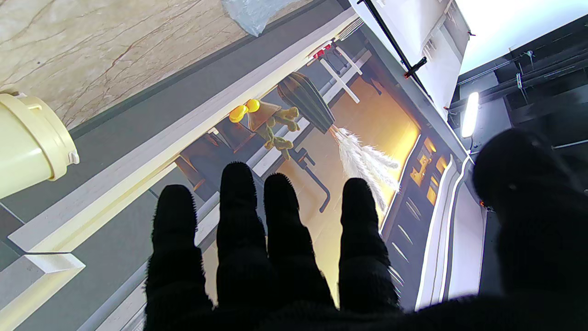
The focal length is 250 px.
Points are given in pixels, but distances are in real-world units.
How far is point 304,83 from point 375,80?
37.6 centimetres

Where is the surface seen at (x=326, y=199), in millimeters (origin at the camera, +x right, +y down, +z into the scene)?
(88, 88, 654)

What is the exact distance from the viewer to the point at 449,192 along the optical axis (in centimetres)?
101.6

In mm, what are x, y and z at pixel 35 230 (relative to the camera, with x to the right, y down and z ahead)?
(-368, 93, 352)

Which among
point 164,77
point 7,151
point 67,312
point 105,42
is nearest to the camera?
point 7,151

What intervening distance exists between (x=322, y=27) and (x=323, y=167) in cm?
54.0

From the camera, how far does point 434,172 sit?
1003 millimetres

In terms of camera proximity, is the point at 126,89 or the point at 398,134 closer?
the point at 126,89

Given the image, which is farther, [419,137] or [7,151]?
[419,137]

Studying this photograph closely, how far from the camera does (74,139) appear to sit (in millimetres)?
412

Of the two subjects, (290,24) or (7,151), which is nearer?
(7,151)

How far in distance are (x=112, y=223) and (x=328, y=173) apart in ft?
1.596

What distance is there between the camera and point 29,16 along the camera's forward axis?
0.630ft

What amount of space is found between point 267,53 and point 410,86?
0.726 metres

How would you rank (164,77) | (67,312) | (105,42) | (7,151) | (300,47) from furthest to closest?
1. (300,47)
2. (164,77)
3. (67,312)
4. (105,42)
5. (7,151)

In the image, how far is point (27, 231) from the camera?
34.8 centimetres

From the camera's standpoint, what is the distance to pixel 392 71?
106.7cm

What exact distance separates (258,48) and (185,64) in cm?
23.5

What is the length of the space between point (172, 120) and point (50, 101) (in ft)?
0.676

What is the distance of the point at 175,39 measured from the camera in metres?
0.401

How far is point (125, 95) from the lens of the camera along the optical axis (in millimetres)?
450

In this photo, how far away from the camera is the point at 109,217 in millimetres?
402

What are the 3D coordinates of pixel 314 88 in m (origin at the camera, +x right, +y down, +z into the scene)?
(0.067, -0.234, 0.760)
